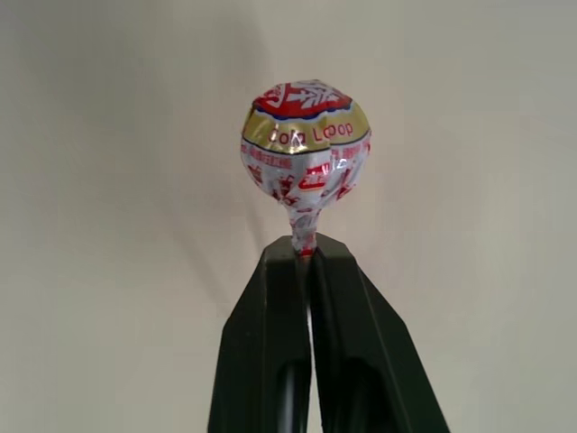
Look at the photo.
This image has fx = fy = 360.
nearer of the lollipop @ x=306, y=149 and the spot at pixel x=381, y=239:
the lollipop @ x=306, y=149
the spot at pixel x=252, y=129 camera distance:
78 millimetres
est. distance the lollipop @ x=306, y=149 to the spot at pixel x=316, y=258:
25 millimetres
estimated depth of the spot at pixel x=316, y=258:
81 millimetres
